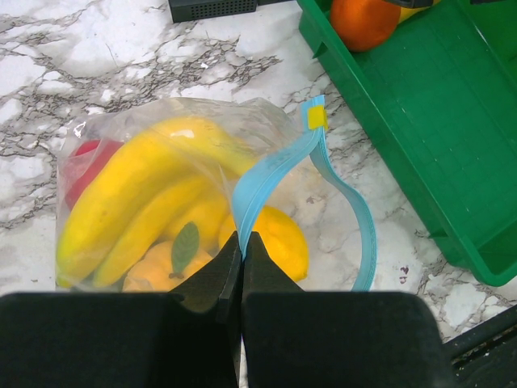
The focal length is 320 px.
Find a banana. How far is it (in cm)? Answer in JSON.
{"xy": [171, 202], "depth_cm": 23.6}
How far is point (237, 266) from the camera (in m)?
0.10
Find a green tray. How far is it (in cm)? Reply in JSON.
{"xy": [431, 94], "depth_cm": 39.4}
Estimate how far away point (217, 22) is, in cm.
37.3
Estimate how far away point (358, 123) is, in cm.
37.8
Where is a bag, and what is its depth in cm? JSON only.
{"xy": [160, 178], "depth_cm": 22.2}
